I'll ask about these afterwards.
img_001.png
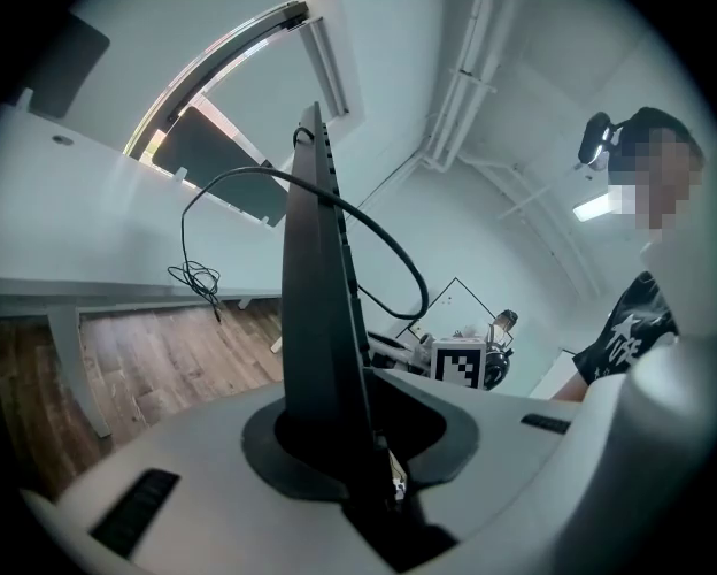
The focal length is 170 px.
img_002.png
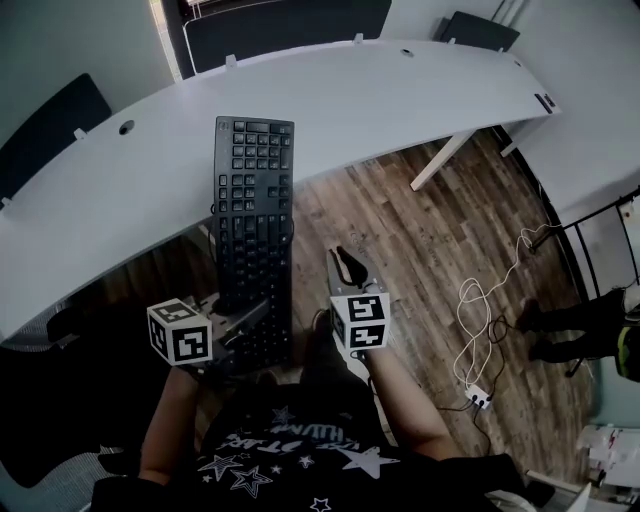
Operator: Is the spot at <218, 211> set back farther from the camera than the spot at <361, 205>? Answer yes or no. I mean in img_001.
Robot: no
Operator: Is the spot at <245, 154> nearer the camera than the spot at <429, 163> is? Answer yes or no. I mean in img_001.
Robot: yes
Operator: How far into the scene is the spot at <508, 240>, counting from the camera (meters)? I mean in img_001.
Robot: approx. 1.87 meters
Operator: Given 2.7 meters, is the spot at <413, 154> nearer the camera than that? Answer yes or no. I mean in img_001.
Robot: yes
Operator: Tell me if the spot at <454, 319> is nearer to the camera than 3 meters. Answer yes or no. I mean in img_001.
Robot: yes
